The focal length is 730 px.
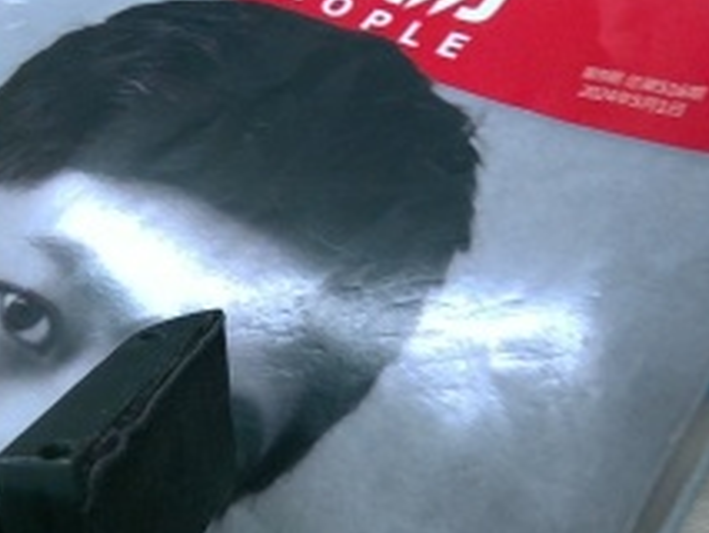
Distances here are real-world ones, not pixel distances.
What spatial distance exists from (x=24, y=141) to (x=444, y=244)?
8.5cm

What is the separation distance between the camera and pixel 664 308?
10.3cm

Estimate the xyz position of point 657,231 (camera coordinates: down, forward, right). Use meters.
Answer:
(-0.006, 0.110, 0.048)

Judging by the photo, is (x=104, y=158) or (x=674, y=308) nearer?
(x=674, y=308)

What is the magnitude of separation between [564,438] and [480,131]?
5.8cm

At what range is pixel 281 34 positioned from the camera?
151 mm

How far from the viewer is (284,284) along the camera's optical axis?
119 mm

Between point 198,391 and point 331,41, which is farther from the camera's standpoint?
point 331,41

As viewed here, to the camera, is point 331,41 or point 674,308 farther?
point 331,41

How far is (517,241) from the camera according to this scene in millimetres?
115

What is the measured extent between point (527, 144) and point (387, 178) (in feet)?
0.082

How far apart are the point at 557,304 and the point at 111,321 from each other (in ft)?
0.234

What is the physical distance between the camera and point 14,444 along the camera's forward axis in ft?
0.211

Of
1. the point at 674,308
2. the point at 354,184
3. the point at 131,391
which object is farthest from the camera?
the point at 354,184

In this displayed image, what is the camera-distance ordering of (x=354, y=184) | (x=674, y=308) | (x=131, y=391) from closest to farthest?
(x=131, y=391)
(x=674, y=308)
(x=354, y=184)

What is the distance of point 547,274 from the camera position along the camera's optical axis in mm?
111

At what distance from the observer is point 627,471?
9.4 cm

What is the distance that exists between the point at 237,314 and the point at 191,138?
0.128ft

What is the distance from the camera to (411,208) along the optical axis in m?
0.122

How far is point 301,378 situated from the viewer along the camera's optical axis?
10.8cm

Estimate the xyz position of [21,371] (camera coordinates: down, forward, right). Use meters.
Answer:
(0.017, 0.120, -0.052)

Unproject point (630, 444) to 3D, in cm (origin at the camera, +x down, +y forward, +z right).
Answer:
(2.5, 9.5, 3.8)
